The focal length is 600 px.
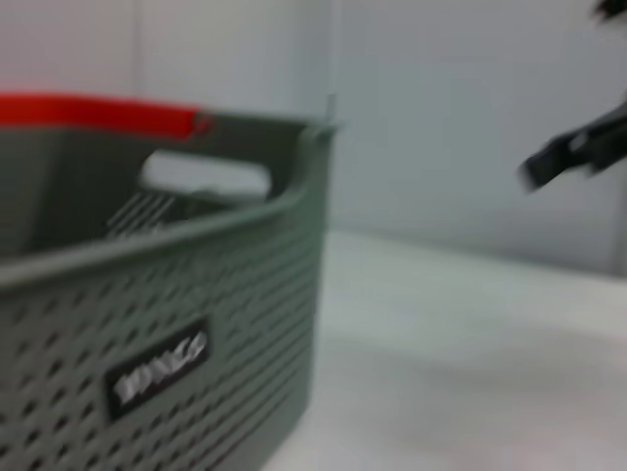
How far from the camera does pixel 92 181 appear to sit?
463mm

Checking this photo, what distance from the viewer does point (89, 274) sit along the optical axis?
0.626 ft

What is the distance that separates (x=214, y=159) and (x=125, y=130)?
81 mm

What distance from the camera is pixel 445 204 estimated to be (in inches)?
33.01

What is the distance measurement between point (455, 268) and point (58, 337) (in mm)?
614

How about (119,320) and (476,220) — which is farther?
(476,220)

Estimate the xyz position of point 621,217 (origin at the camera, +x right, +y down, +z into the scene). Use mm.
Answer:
(390, -27, 749)

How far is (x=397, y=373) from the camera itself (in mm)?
457

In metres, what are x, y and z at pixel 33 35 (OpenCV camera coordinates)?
(-0.201, -0.150, 0.442)

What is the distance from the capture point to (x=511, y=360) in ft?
1.615

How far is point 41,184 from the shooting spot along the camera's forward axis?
0.451 m

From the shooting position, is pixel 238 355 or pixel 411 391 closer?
pixel 238 355

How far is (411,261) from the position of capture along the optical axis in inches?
29.93

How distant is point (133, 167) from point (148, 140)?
0.025 metres

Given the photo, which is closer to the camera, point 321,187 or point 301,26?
point 321,187

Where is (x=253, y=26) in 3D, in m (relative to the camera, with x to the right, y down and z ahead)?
(-0.061, -0.239, 0.674)

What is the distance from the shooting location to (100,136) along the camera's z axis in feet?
1.502

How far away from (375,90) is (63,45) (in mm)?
478

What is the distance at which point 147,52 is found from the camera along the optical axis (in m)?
0.542

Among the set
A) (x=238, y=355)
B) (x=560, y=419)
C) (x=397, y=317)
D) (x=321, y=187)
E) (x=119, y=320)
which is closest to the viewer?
(x=119, y=320)

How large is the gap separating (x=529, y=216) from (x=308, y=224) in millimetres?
552

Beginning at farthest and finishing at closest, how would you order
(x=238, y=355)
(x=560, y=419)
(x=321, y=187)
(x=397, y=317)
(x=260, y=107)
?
(x=260, y=107) → (x=397, y=317) → (x=560, y=419) → (x=321, y=187) → (x=238, y=355)

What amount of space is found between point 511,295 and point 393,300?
0.458ft
